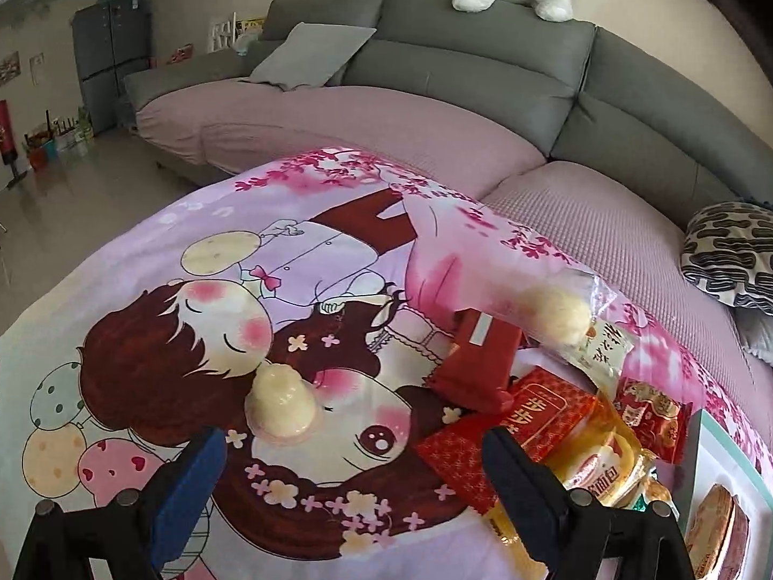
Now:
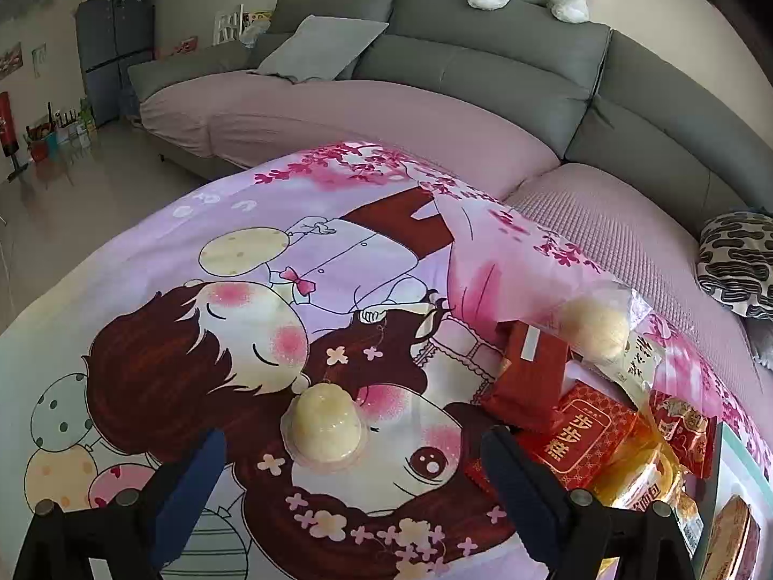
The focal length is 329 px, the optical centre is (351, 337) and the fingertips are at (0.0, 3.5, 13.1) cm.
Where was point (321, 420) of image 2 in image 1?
[272, 396]
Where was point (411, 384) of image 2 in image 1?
[365, 368]
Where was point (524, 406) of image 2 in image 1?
[471, 388]
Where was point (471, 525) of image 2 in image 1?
[418, 500]
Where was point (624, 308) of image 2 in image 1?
[584, 294]
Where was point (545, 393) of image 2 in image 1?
[492, 376]
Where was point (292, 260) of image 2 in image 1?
[261, 259]
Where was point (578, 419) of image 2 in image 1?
[531, 401]
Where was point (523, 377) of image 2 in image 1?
[471, 361]
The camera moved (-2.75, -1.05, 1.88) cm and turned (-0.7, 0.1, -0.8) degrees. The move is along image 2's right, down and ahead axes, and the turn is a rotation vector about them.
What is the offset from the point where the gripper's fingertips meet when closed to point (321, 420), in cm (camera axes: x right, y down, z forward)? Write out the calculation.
In image 1: (272, 396)
Lens distortion: small
Corrected for the turn = (272, 396) rotated by (0.7, -0.1, 0.8) degrees = (271, 391)
Disparity in x = 271 - 321 = -50 px
Pixels from centre = 271 - 351 = -80 px
Depth = (focal length * move right - pixels from centre * move ahead) / disparity = (329 * (-2.75) - (-80) * 1.88) / (-50) = (-904.75 - (-150.4)) / (-50) = -754.35 / (-50) = 15.1 cm
Right of the camera = (x - centre x) * depth / focal length = (321 - 351) * 15.1 / 329 = -1.4 cm
Down from the camera = (y - centre y) * depth / focal length = (420 - 337) * 15.1 / 329 = 3.8 cm
From the fingertips = (right, down, depth) - fingertips = (-1.4, 3.8, 15.1) - (0.0, 3.5, 13.1) = (-1.4, 0.3, 2.0) cm
If I closed now, would that point be between the fingertips? no
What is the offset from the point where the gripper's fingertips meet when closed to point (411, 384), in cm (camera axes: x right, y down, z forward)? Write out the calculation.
In image 1: (365, 368)
Lens distortion: small
Corrected for the turn = (365, 368) rotated by (0.7, -0.1, 0.8) degrees = (364, 364)
Disparity in x = 364 - 411 = -47 px
Pixels from centre = 364 - 351 = 13 px
Depth = (focal length * move right - pixels from centre * move ahead) / disparity = (329 * (-2.75) - 13 * 1.88) / (-47) = (-904.75 - 24.44) / (-47) = -929.19 / (-47) = 19.8 cm
Right of the camera = (x - centre x) * depth / focal length = (411 - 351) * 19.8 / 329 = 3.6 cm
Down from the camera = (y - centre y) * depth / focal length = (384 - 337) * 19.8 / 329 = 2.8 cm
From the fingertips = (right, down, depth) - fingertips = (3.6, 2.8, 19.8) - (0.0, 3.5, 13.1) = (3.6, -0.7, 6.7) cm
If I closed now, would that point be between the fingertips? no
